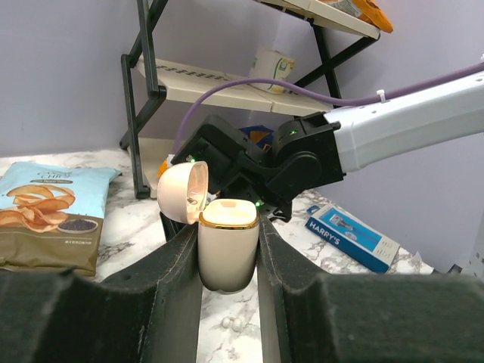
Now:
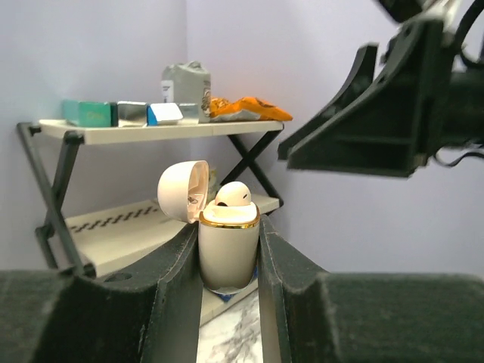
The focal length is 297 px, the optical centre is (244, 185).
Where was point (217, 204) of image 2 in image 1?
moved
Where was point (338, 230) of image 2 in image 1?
[389, 164]
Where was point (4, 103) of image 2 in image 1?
out of view
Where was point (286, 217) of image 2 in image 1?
hidden
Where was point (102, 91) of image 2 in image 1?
out of view
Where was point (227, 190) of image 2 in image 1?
moved
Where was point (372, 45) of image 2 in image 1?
out of view
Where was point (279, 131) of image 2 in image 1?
[373, 41]
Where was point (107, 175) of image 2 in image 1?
[193, 32]
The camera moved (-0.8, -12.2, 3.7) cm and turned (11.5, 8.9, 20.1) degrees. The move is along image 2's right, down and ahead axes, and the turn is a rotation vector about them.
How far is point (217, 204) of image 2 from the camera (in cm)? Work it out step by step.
Same point in image 1: it moved, so can't triangulate
Depth by eye ~ 12.3 cm
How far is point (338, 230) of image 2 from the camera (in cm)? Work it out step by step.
Same point in image 1: (389, 164)
Lens distortion: small
Without the rotation = (389, 164) rotated by (-11.5, -8.9, -20.1) degrees = (331, 184)
Disparity in y = 184 - 230 = -46 px
Pixels from centre = 184 - 185 = -1 px
Depth = (focal length * move down - pixels from centre * move ahead) / disparity = (297 * (-12.2) - (-1) * 3.7) / (-46) = (-3623.4 - (-3.7)) / (-46) = -3619.7 / (-46) = 78.7 cm
